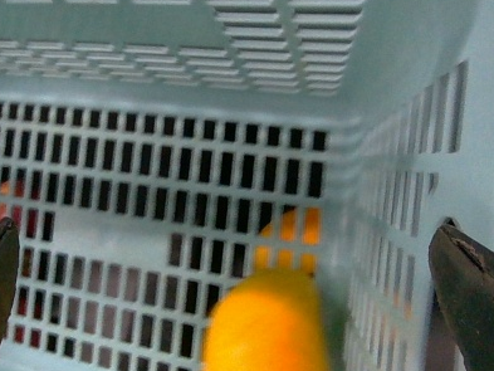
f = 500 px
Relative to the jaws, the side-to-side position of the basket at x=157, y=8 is 1.8 centimetres left.
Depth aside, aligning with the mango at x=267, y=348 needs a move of 3.2 centimetres right and 13.9 centimetres down.
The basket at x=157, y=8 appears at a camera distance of 19.6 centimetres.
